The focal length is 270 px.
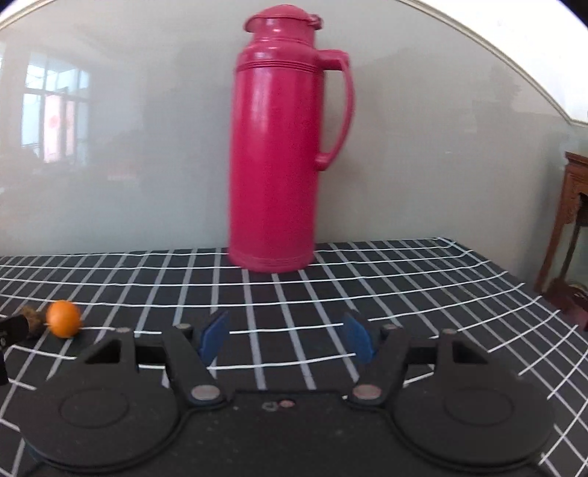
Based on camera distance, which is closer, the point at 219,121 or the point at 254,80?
the point at 254,80

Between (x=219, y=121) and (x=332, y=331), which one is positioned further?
(x=219, y=121)

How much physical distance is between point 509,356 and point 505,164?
0.622 metres

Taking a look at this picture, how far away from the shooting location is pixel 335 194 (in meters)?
0.490

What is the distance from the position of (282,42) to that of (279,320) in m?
0.344

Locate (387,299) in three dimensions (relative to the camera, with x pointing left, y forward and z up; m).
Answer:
(-0.127, 0.328, -0.064)

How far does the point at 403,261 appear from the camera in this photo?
0.436 meters

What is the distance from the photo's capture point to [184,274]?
355 millimetres

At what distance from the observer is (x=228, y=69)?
370mm

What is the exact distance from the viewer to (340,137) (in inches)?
13.16

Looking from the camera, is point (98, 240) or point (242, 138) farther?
point (98, 240)

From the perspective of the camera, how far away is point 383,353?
73mm

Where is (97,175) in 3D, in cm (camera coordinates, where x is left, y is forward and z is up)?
(33.0, 37.7, 12.9)

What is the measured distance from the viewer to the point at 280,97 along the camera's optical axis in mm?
306

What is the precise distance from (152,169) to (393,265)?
42.9cm

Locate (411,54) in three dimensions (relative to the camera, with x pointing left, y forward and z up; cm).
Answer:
(-25.6, 41.3, 40.3)

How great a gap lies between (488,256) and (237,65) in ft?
2.640

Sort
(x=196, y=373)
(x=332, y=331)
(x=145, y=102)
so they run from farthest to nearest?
(x=145, y=102), (x=332, y=331), (x=196, y=373)

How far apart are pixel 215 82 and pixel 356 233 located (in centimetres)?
38.3

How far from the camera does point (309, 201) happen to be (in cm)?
37.1

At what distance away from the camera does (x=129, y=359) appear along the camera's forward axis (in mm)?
66

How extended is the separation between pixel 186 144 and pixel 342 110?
0.272 meters

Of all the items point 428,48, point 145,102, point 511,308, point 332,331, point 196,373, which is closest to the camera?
point 196,373
